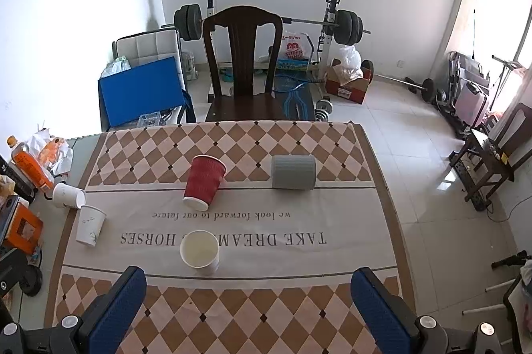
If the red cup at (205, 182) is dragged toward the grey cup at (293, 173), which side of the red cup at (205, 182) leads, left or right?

right

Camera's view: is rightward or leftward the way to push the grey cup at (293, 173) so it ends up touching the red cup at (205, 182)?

leftward

